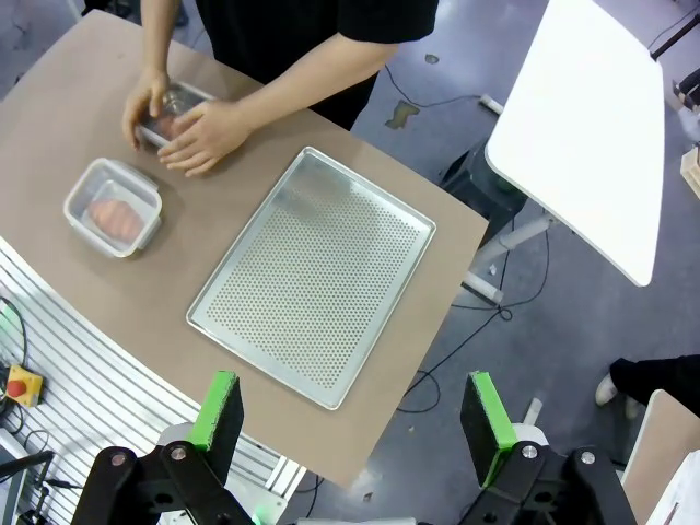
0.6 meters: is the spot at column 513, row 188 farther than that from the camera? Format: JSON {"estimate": true}
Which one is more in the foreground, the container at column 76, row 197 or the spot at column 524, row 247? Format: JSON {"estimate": "container at column 76, row 197"}
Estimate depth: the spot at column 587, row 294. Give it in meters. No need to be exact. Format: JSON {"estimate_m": 1.8}
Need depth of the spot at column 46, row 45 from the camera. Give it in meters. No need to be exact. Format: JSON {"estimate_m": 1.6}
